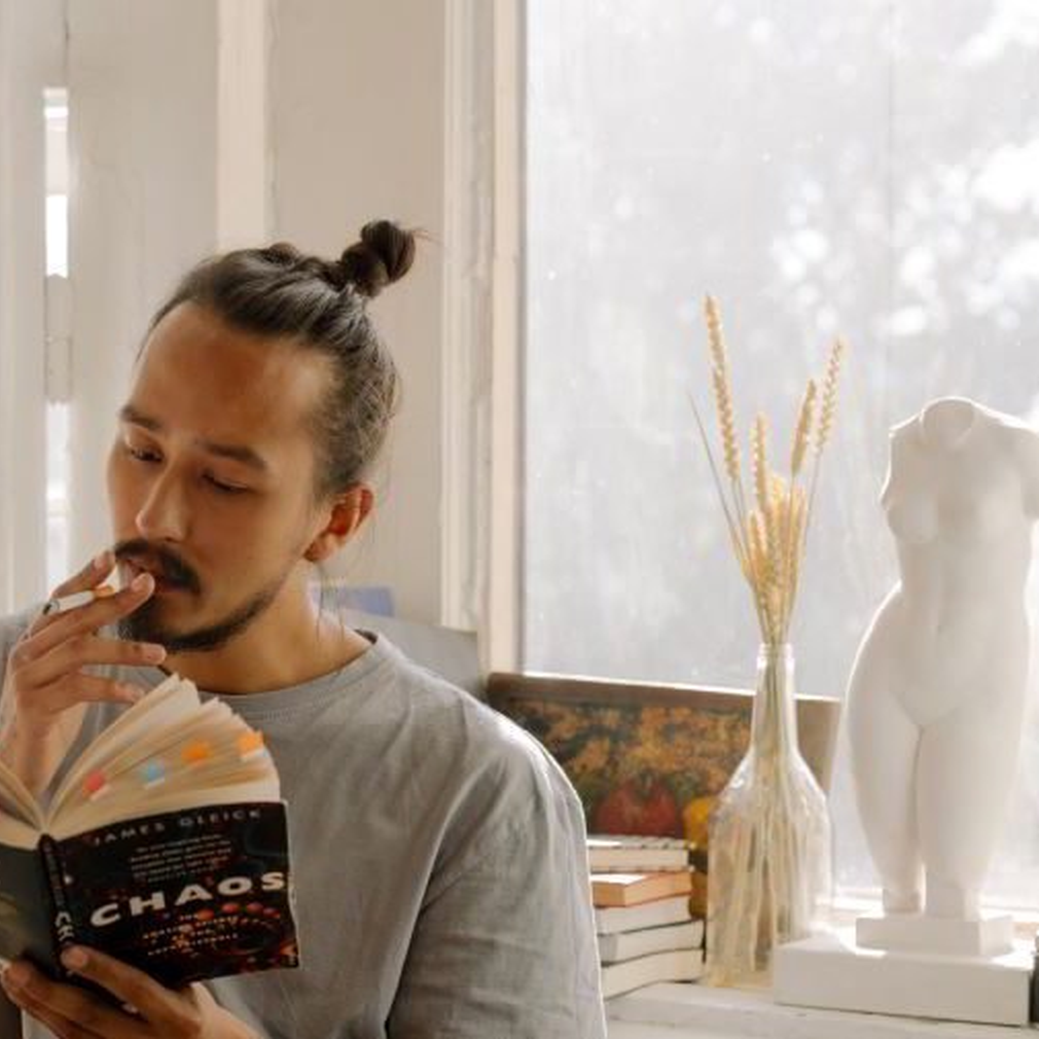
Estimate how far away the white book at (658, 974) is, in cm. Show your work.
Opposite edges: (602, 984), (703, 961)
Physical size ≈ 11.8 cm
Size in pixels = √((703 − 602)² + (984 − 961)²) = 104 px
Focal length ≈ 2270 px
Distance = focal length × physical size / size in pixels = 2270 × 11.8 / 104 = 257.6 cm
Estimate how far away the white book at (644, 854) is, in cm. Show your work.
Opposite edges: (588, 853), (689, 853)
Physical size ≈ 11.8 cm
Size in pixels = 689 − 588 = 101 px
Distance = focal length × physical size / size in pixels = 2270 × 11.8 / 101 = 265.2 cm
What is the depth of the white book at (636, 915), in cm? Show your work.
Opposite edges: (595, 922), (689, 908)
Physical size ≈ 10.8 cm
Size in pixels = √((689 − 595)² + (922 − 908)²) = 95 px
Distance = focal length × physical size / size in pixels = 2270 × 10.8 / 95 = 258.1 cm
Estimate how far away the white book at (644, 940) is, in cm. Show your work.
Opposite edges: (599, 951), (703, 934)
Physical size ≈ 12.0 cm
Size in pixels = √((703 − 599)² + (951 − 934)²) = 105 px
Distance = focal length × physical size / size in pixels = 2270 × 12.0 / 105 = 259.4 cm
